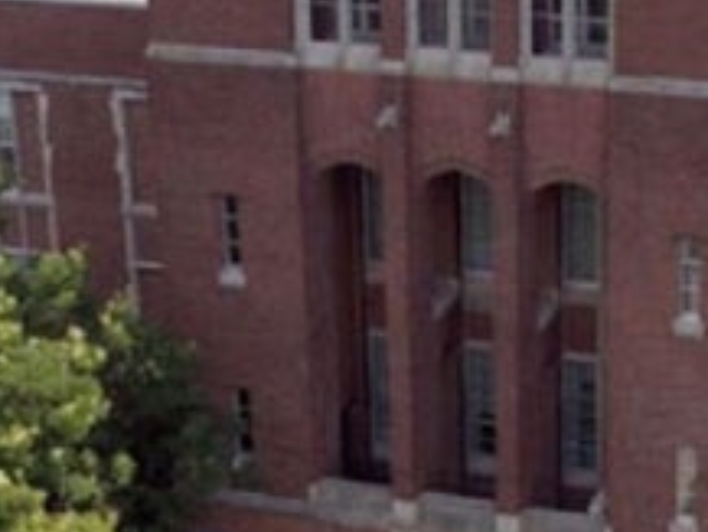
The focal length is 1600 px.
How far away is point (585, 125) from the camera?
101 ft

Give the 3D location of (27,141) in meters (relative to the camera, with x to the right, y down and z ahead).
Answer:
(-7.65, -2.95, 39.23)

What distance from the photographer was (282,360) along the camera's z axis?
35101 mm

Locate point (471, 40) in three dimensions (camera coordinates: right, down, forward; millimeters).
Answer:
(2317, -4453, 31580)

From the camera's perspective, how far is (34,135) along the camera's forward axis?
39.1m

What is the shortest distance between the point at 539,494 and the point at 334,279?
6640 millimetres

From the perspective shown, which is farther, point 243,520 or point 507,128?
point 243,520

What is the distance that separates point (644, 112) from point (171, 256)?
11.2m

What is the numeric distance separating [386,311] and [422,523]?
4.76m

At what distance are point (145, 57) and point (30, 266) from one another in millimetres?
5172

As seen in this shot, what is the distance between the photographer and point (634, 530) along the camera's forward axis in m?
33.0

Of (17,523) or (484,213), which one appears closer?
(17,523)

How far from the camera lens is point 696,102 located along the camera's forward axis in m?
29.5

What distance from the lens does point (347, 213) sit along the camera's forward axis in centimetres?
3536

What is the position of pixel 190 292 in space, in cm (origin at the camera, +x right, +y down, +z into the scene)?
(-349, 56, 3555)

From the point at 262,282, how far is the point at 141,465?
4591 mm

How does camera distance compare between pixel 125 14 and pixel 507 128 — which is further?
pixel 125 14

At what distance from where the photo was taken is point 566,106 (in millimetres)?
30903

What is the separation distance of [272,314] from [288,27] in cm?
626

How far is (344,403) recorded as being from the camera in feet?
119

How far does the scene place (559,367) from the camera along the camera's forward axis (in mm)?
35451
